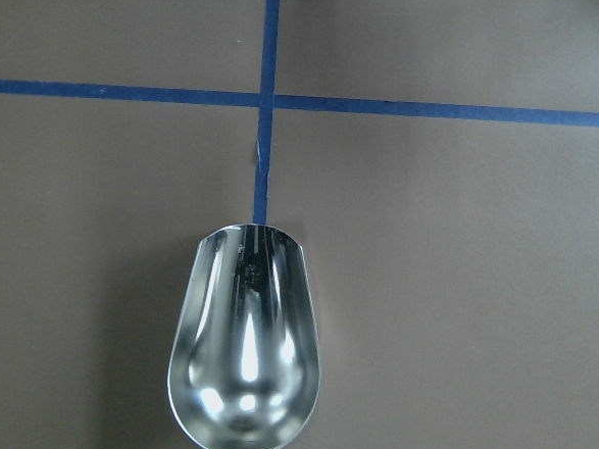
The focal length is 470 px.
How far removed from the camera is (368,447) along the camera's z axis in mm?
344

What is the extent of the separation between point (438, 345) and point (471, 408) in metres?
0.052

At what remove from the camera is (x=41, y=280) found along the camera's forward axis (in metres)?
0.341

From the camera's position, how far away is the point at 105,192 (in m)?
0.340

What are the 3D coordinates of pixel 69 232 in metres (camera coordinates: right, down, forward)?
(-0.165, 0.005, 0.340)

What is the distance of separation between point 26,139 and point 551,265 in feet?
1.279

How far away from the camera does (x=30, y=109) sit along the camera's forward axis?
338mm

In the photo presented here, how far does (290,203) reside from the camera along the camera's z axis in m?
0.340

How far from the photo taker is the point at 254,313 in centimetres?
32.1

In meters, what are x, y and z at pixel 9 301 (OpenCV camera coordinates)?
(-0.208, 0.055, 0.341)

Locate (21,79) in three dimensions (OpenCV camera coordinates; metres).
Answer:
(-0.199, -0.104, 0.337)

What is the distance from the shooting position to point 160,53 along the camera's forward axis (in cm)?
33.7

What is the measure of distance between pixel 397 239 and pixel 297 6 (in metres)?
0.182

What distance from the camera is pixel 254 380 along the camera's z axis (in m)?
0.318

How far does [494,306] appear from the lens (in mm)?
342

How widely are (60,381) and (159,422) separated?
3.04 inches

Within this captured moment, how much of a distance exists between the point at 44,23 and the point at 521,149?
0.355 m

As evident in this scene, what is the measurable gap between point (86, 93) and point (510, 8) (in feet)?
1.023
